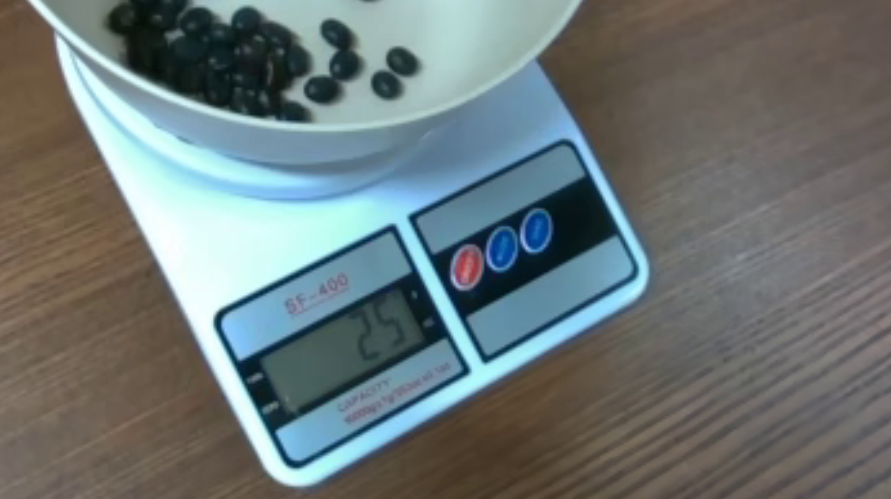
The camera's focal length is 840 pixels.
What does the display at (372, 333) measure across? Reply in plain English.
Something like 20 mm.
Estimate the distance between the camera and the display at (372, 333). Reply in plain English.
Its depth is about 273 mm.
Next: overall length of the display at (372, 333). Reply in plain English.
I make the display at (372, 333) about 52 mm.
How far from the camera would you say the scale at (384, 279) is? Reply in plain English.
Its depth is about 276 mm.
